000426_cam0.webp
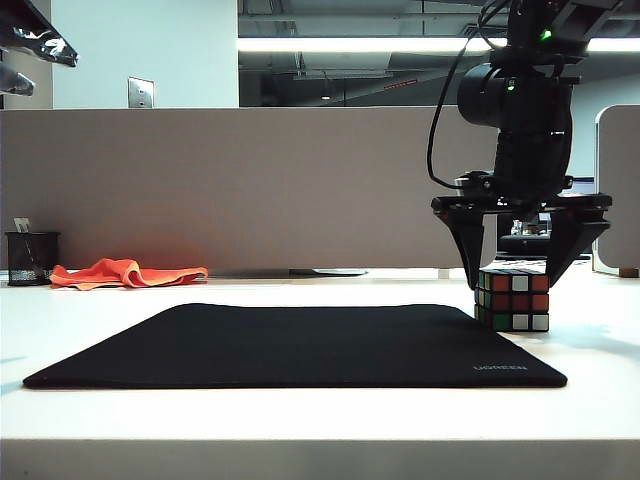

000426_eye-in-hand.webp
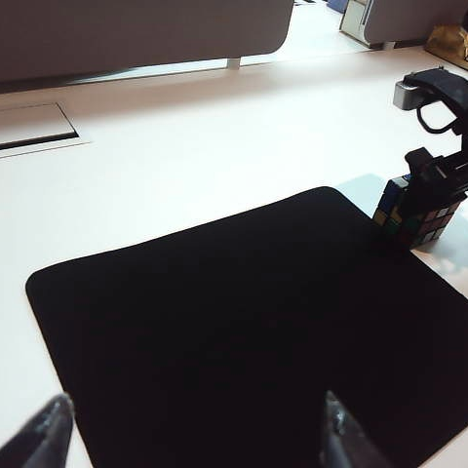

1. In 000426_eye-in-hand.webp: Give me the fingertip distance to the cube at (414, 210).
0.419 metres
